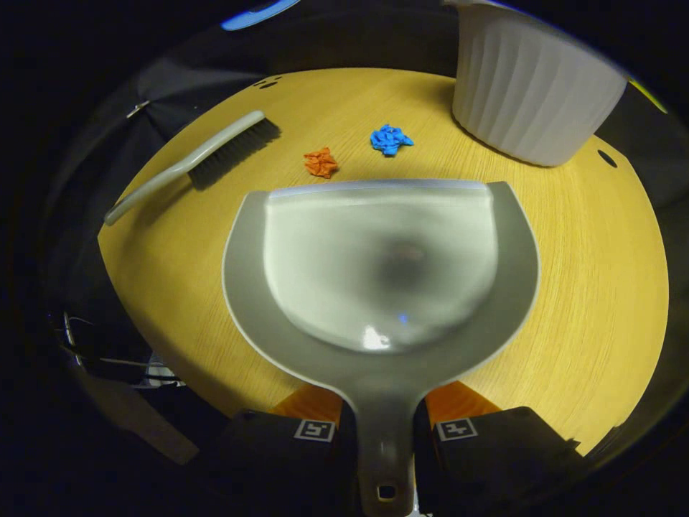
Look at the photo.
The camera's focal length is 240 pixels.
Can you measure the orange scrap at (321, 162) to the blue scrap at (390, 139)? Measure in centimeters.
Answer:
7.8 centimeters
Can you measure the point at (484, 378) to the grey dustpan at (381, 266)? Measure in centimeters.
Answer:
13.0 centimeters
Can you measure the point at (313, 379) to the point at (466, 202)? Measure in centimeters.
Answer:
17.4 centimeters
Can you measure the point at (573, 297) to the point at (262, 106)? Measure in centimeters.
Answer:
56.7 centimeters
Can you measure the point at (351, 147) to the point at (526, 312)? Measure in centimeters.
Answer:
24.7 centimeters
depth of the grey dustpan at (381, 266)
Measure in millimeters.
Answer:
161 millimeters
